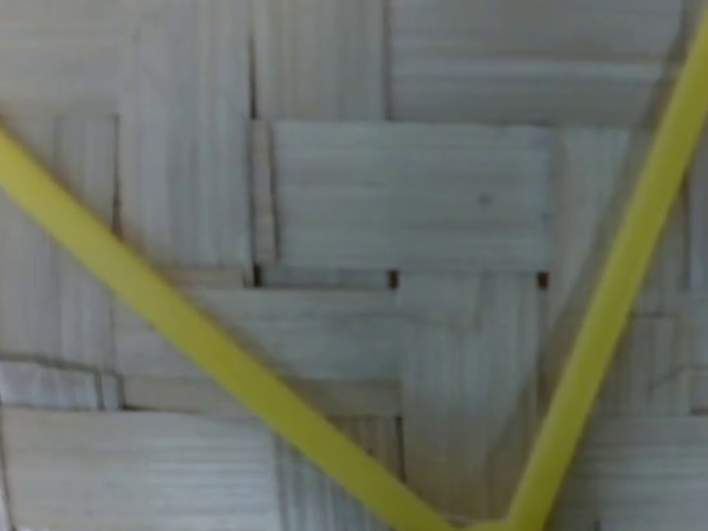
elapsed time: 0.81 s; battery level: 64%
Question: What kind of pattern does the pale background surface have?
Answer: A basket-like weave of flat strips

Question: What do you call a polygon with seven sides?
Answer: A polygon with seven sides is called a heptagon.

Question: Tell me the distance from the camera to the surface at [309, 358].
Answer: 13 cm.

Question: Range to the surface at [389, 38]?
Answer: 12 cm.

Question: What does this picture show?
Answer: It shows two yellow bars meeting in a V shape in front of a pale woven surface.

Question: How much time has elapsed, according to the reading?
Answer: 0.81 s

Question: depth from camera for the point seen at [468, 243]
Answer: 12 cm.

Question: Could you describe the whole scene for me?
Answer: A pale surface woven from broad, flat strips fills the view, with thin dark gaps where some of the strips meet. Two bright yellow bars slant down from the left and right sides and come together near the bottom. The picture is slightly blurry, and a soft shadow runs beside the yellow bar on the right.

